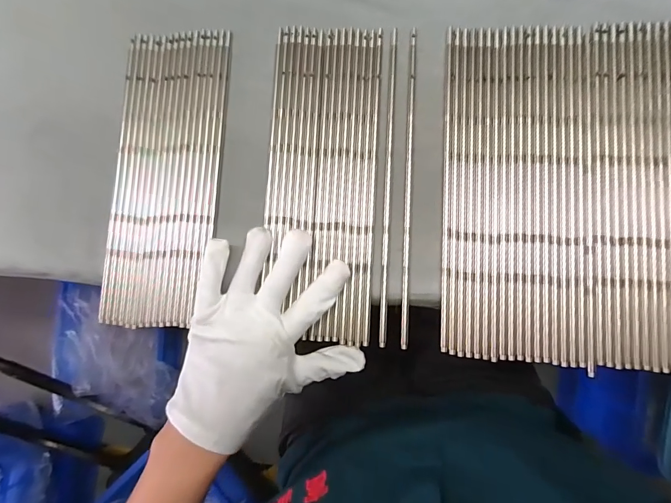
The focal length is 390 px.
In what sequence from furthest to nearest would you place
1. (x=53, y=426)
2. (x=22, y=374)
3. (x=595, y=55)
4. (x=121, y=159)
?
(x=53, y=426) > (x=22, y=374) > (x=121, y=159) > (x=595, y=55)

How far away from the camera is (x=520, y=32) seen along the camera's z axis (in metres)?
0.304

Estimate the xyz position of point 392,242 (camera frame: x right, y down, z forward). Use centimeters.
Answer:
(4.5, -0.7, 30.8)

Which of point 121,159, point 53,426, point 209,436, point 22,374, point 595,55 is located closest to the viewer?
point 209,436

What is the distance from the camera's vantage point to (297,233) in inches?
12.17

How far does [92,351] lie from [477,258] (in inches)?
37.49

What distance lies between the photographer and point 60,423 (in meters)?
0.956

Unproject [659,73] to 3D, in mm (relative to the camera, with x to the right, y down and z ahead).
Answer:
(238, -130, 286)

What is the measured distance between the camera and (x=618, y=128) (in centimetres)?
28.8

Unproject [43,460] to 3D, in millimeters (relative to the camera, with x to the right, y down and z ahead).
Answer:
(-672, 482, 900)

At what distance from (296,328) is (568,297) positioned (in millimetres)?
200

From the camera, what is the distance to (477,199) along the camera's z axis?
11.80 inches

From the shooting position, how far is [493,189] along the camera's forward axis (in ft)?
0.981

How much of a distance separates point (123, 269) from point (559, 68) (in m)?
0.385

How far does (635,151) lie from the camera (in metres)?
0.286

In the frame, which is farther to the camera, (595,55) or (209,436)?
(595,55)

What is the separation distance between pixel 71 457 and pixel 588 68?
1.254 m

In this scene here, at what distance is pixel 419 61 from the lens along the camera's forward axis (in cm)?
31.6

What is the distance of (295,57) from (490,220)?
21.0cm

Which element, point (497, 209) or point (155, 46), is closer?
point (497, 209)

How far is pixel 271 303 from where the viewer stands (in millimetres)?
299

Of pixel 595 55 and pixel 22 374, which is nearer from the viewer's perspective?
pixel 595 55

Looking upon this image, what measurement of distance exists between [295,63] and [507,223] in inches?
8.54
